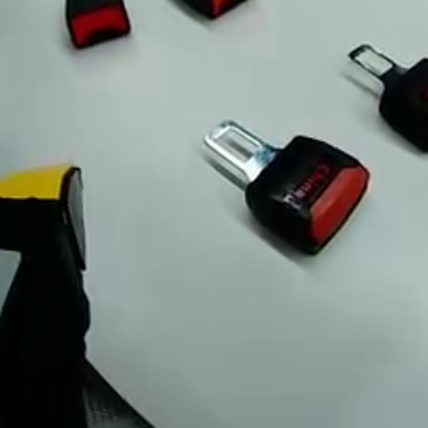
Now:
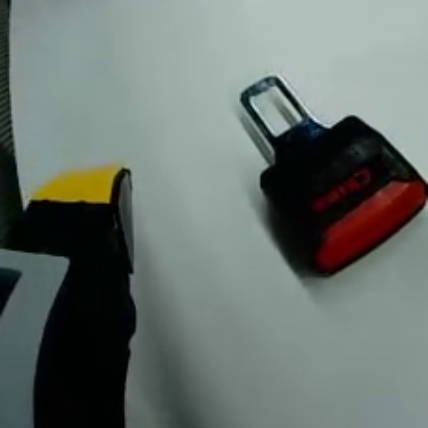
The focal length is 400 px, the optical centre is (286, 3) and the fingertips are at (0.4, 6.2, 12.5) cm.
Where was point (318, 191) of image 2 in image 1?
[294, 186]
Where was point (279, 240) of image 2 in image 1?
[267, 236]
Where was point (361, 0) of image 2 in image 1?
[272, 58]
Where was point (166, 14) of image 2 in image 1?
[110, 86]
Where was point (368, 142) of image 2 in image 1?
[317, 149]
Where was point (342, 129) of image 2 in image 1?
[293, 146]
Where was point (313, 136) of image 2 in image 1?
[272, 157]
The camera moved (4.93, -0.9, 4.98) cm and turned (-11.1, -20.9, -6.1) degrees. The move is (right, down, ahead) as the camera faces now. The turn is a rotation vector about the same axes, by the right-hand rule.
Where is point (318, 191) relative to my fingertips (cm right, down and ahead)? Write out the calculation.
Match in image 1: (294, 186)
Lens distortion: significant, but it mostly cancels in the depth
Without the rotation = (294, 186) rotated by (11.1, 20.9, 6.1) degrees = (426, 115)
Disparity in x = 426 - 318 = 108 px
Pixels from centre = 426 - 286 = 140 px
Depth = (focal length * move right - pixels from centre * move ahead) / disparity = (400 * 4.93 - 140 * 4.98) / 108 = (1972 - 697.2) / 108 = 1274.8 / 108 = 11.8 cm
Right of the camera: about 1.1 cm
Down from the camera: about 6.0 cm
Offset = (right, down, depth) - fingertips = (1.1, 6.0, 11.8) - (0.4, 6.2, 12.5) = (0.7, -0.2, -0.7) cm
Would the fingertips close on that exact spot? yes
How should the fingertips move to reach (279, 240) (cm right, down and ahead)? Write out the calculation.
Match in image 1: (267, 236)
Lens distortion: significant, but it mostly cancels in the depth
Without the rotation = (267, 236) rotated by (11.1, 20.9, 6.1) degrees = (392, 152)
Disparity in x = 392 - 279 = 113 px
Pixels from centre = 392 - 286 = 106 px
Depth = (focal length * move right - pixels from centre * move ahead) / disparity = (400 * 4.93 - 106 * 4.98) / 113 = (1972 - 527.88) / 113 = 1444.12 / 113 = 12.8 cm
Right of the camera: about -0.2 cm
Down from the camera: about 8.7 cm
Offset = (right, down, depth) - fingertips = (-0.2, 8.7, 12.8) - (0.4, 6.2, 12.5) = (-0.6, 2.5, 0.3) cm
Would the fingertips close on that exact spot? no
